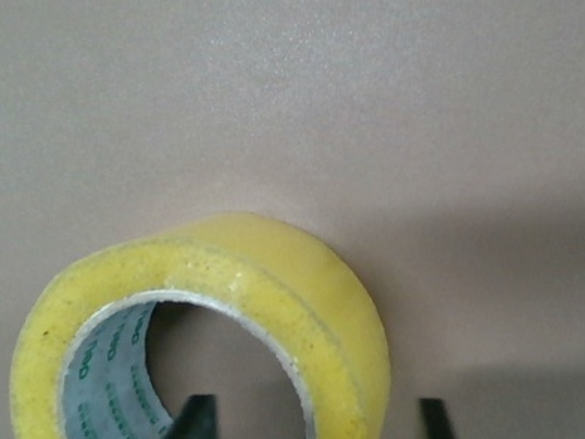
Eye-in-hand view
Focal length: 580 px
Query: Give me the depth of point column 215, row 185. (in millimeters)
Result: 212 millimeters
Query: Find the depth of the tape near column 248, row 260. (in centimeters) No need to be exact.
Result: 16 centimeters
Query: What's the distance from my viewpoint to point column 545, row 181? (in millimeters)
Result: 178 millimeters
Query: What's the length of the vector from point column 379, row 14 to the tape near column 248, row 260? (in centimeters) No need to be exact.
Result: 9 centimeters
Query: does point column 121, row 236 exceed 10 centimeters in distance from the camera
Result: yes
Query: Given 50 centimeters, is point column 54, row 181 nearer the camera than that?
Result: yes
